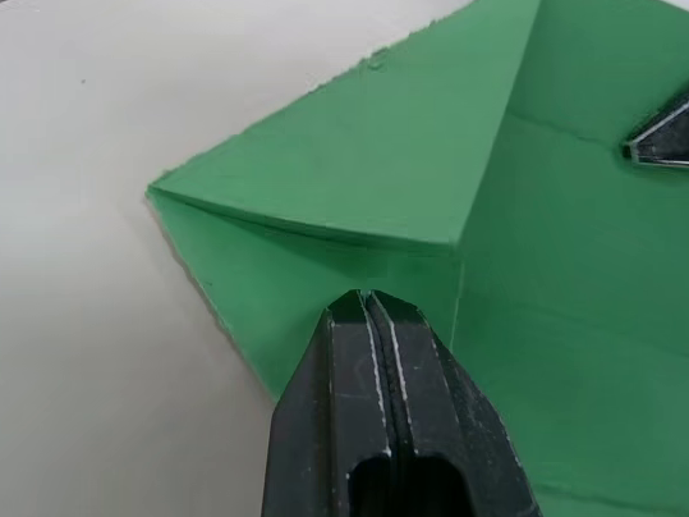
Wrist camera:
From the lens, the spot at (212,165) is about 115mm away.
The spot at (220,388) appears at a camera distance of 98mm.
The spot at (307,163) lies at a distance from the spot at (258,227) of about 18mm.
Looking through the camera, the spot at (162,443) is about 93mm away.
In this image, the depth of the spot at (307,163) is roughly 113mm.
As the crow flies, the spot at (162,443) to the spot at (170,222) is 47mm.
